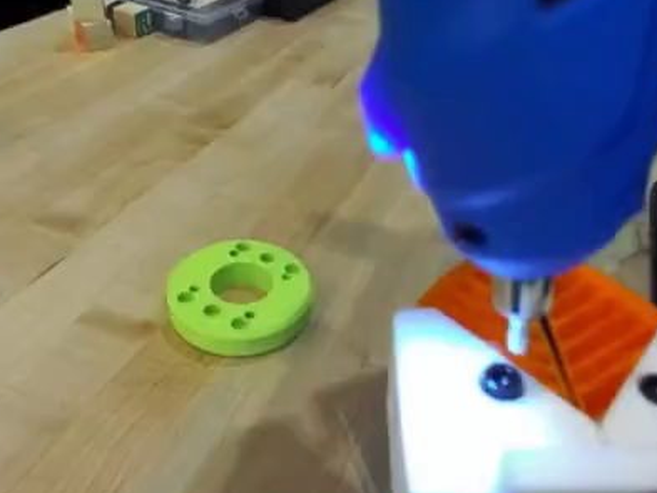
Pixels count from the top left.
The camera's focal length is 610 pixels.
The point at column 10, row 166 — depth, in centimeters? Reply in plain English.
Relative to the camera, the point at column 10, row 166 sits at a depth of 48.9 centimeters.

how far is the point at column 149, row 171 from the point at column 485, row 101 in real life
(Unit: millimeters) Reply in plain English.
The distance separating the point at column 485, row 101 and the point at column 149, row 171 is roughly 457 millimeters.

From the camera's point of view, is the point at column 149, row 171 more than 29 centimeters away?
yep

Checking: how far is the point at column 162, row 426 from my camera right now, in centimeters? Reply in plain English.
From the viewpoint of this photo, the point at column 162, row 426 is 32.0 centimeters away.

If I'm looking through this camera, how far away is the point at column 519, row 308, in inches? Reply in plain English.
The distance from the camera to the point at column 519, row 308 is 5.1 inches.

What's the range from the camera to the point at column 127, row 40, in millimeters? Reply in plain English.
From where the picture was taken, the point at column 127, row 40 is about 696 millimeters away.

